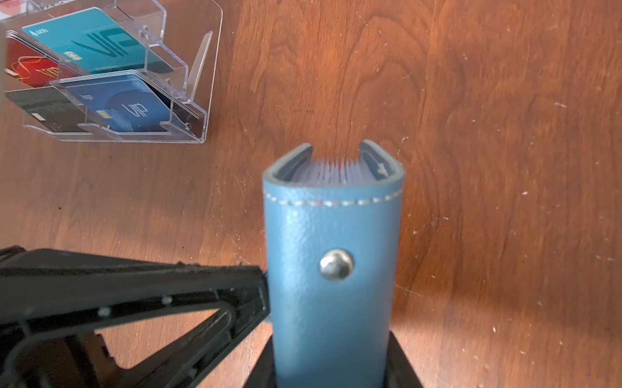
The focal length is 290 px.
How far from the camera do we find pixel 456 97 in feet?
0.500

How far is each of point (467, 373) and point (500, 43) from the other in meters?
0.159

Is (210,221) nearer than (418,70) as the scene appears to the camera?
No

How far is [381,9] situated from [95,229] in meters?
0.296

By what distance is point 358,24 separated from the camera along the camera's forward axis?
181 mm

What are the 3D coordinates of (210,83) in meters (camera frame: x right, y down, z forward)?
(-0.078, -0.082, 0.233)

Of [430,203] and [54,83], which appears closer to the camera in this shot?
[430,203]

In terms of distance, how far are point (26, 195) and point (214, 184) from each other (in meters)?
0.268

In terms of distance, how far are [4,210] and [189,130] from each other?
0.300 metres

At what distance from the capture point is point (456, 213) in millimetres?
148

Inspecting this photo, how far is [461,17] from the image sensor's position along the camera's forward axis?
0.505ft

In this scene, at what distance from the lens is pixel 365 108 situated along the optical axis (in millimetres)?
175

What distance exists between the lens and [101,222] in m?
0.278

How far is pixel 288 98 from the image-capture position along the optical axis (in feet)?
0.658

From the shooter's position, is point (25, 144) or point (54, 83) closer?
point (54, 83)

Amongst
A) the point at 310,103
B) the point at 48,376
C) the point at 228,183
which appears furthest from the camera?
the point at 228,183

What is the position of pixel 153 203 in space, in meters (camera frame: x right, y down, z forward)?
(-0.128, 0.007, 0.250)

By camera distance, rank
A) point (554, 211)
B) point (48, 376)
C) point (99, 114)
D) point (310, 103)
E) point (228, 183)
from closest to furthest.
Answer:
point (48, 376)
point (554, 211)
point (310, 103)
point (228, 183)
point (99, 114)

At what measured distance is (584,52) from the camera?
128 millimetres

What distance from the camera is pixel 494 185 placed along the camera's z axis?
141mm

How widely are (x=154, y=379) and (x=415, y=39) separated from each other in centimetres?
19.2

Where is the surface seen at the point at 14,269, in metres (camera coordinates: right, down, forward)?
(-0.085, 0.020, 0.091)

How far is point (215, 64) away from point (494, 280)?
9.18 inches
